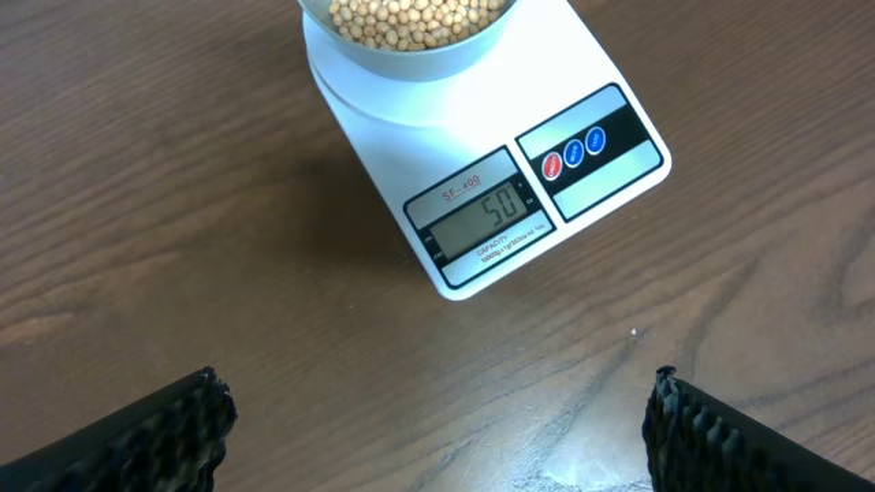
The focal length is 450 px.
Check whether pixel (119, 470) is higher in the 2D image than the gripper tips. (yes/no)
No.
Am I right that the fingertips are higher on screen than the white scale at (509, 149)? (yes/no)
No.
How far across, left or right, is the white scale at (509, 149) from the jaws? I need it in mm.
38 millimetres to the right, approximately.
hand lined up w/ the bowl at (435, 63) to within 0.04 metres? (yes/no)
No.
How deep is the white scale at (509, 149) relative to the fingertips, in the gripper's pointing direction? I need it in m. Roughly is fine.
0.17 metres along the approach axis.
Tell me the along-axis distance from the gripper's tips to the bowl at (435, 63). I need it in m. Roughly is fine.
The bowl at (435, 63): 0.15 metres.
